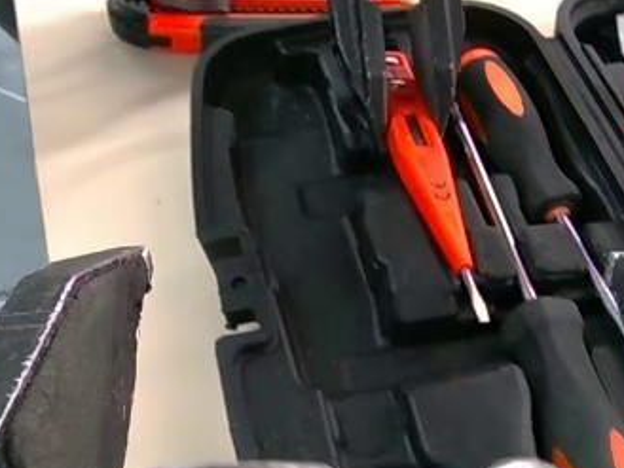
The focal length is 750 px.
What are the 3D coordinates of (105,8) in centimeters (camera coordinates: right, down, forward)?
(-9.7, -10.7, 35.9)

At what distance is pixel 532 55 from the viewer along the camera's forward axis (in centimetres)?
29.7

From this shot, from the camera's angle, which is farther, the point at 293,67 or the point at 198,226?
the point at 293,67

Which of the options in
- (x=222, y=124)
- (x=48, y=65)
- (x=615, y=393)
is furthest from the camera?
(x=48, y=65)

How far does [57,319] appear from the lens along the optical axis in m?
0.071

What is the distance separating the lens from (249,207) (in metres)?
0.265

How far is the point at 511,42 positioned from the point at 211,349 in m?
0.173

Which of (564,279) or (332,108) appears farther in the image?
(332,108)

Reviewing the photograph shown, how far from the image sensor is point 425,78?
0.273 meters

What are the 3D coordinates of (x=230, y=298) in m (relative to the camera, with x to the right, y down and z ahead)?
(-0.024, 0.019, 0.223)

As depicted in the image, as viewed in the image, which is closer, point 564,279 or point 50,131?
point 564,279

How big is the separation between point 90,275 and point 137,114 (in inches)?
9.58

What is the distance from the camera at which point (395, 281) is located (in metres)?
0.232

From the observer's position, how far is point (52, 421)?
66 mm

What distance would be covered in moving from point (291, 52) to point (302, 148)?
43 mm

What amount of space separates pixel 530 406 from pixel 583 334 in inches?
1.21

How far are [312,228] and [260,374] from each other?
0.228ft

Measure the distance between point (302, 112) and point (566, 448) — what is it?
0.530 ft

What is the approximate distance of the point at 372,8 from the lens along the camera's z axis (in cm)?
26.4

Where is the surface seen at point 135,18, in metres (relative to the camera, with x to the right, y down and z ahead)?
(-0.076, -0.094, 0.329)

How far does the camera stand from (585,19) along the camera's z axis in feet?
1.026

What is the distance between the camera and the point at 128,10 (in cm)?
33.2

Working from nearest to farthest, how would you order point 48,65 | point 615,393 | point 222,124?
point 615,393 < point 222,124 < point 48,65
